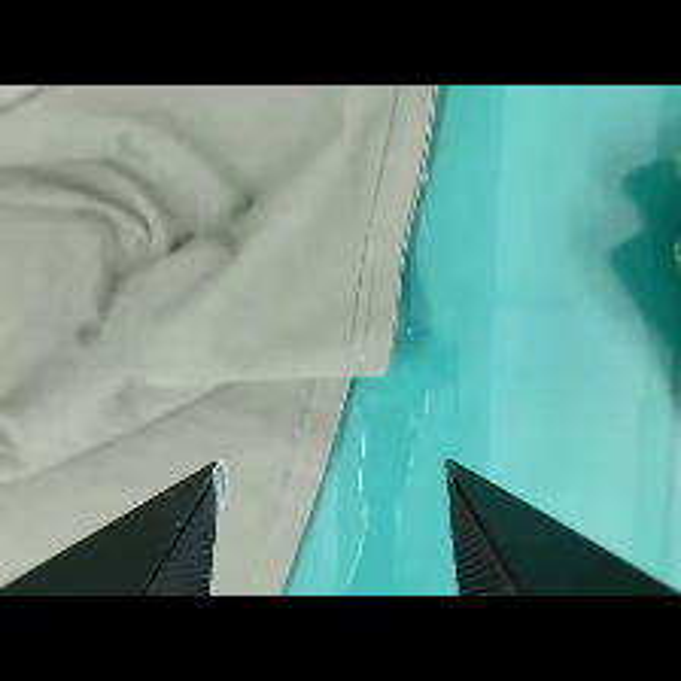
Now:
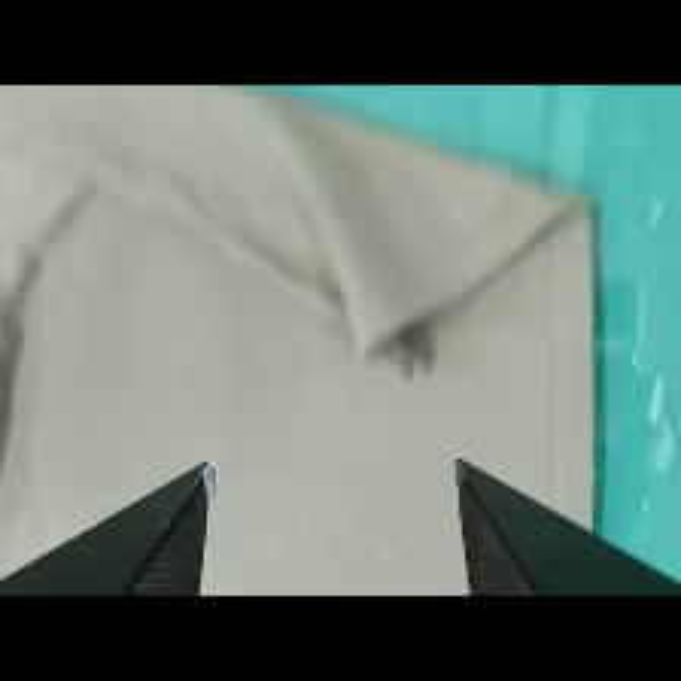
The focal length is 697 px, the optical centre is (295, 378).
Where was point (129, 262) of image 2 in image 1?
out of view
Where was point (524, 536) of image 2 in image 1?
on the gripper
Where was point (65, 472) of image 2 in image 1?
out of view
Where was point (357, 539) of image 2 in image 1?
hidden
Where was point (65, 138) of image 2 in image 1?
out of view
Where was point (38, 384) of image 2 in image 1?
out of view
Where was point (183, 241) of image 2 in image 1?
out of view
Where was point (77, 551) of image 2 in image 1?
on the gripper
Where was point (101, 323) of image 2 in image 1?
out of view
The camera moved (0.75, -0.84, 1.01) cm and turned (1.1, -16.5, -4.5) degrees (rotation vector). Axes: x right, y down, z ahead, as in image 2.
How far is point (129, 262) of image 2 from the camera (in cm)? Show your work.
Same point in image 1: out of view, so can't triangulate
Depth: about 44.4 cm
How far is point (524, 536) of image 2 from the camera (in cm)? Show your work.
Same point in image 1: it moves with the camera, so can't triangulate
Depth: about 13.2 cm
